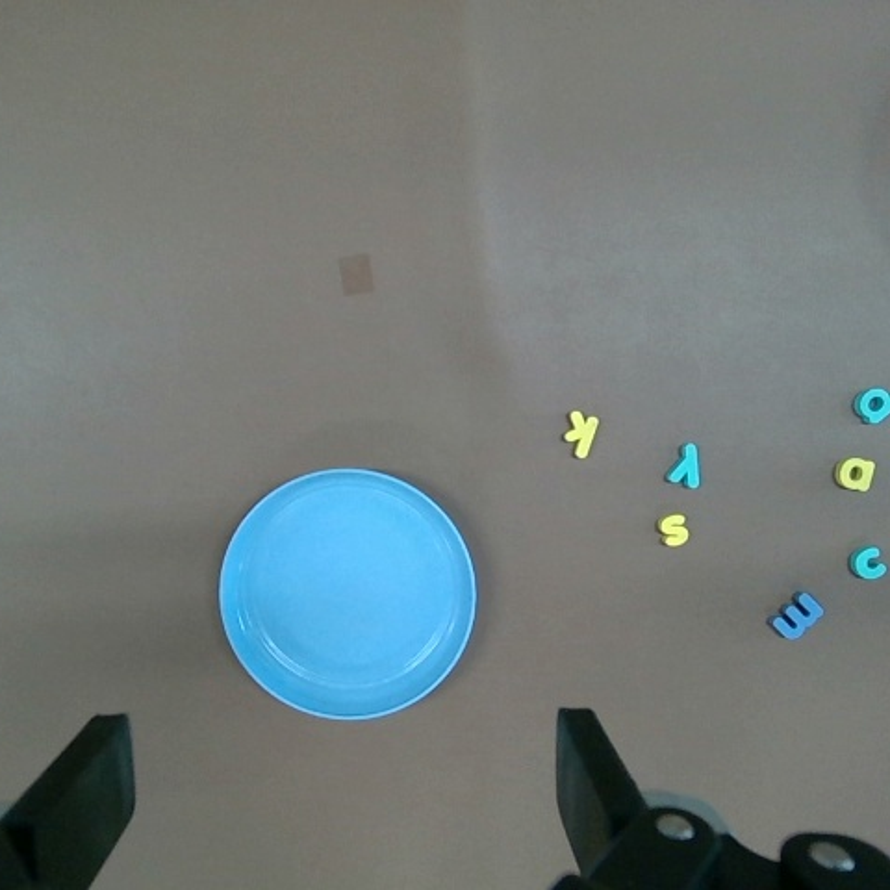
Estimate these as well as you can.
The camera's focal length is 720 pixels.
**Question:** Does a 40 centimetres opening suffice to grasp the blue plate @ (347, 594) across its width? Answer yes or no.
**Answer:** Yes.

